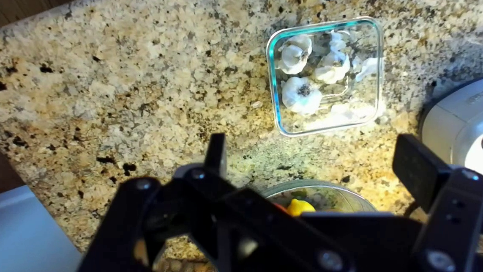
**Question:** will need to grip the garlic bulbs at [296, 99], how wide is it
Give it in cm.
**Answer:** Around 6 cm, I'd say.

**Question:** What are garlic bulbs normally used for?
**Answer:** Flavouring food when cooking

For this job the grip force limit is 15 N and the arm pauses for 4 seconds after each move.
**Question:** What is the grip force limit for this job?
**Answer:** 15 N

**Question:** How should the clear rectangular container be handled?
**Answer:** Grip it gently but securely and keep it level so that nothing tips out and it doesn't get knocked or dropped.

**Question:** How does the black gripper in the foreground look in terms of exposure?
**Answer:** It is very dark, so little of its surface detail can be seen.

